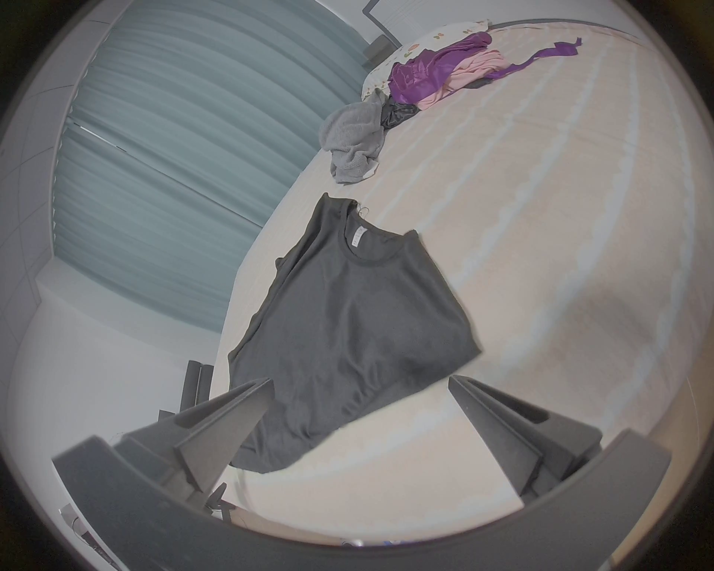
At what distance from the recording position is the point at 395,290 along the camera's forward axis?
195mm

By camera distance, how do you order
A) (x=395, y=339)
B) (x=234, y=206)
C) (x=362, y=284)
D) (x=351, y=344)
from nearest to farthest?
(x=395, y=339)
(x=351, y=344)
(x=362, y=284)
(x=234, y=206)

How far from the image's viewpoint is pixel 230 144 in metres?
1.025

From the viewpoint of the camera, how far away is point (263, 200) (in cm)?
137.8

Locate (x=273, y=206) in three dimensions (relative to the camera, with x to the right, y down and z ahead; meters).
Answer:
(-0.674, -0.648, 1.433)

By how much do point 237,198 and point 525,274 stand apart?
173.2 cm

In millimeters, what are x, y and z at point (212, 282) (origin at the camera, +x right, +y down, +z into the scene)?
(-1485, -34, 1700)

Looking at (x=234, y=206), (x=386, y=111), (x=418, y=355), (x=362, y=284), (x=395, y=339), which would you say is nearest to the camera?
(x=418, y=355)

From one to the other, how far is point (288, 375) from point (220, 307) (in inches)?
86.99

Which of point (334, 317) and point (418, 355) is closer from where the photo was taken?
point (418, 355)

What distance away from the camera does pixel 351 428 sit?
0.541 feet

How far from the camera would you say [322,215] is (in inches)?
14.31

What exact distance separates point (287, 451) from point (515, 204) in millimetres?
389

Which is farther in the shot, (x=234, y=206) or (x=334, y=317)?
(x=234, y=206)

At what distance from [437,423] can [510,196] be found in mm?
201

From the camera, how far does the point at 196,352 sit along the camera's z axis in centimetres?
179.5

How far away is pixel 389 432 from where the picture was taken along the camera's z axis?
0.138 meters

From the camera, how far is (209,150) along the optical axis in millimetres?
991

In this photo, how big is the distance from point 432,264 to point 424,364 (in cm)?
9.1

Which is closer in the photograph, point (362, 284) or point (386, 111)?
point (362, 284)

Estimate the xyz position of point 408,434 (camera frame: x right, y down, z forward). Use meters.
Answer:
(0.042, 0.117, 0.127)

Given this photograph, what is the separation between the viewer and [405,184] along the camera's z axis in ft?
0.842

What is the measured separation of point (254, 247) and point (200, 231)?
28.52 inches
